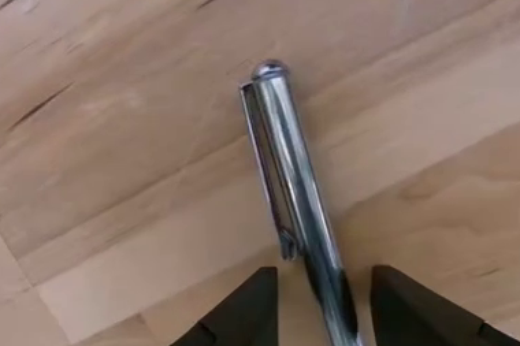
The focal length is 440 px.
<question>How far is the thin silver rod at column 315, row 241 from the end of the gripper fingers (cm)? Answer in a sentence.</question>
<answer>The Euclidean distance from the gripper fingertips to the thin silver rod at column 315, row 241 is 1.8cm.</answer>
